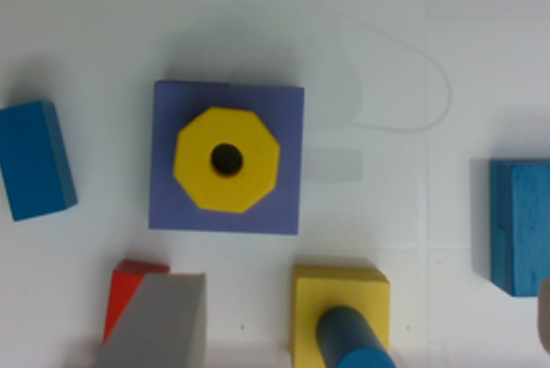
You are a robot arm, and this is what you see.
Question: Which is longer when measured in real life, the purple square or the yellow octagon?
Answer: purple square

Question: Toward the purple square at [179, 102], how far does the yellow octagon at [228, 155] need to go in each camera direction: left/right, up/down, forward/back? Use inches. Count right and up and forward as positive.
Answer: [-1.0, 1.1, 0.4]

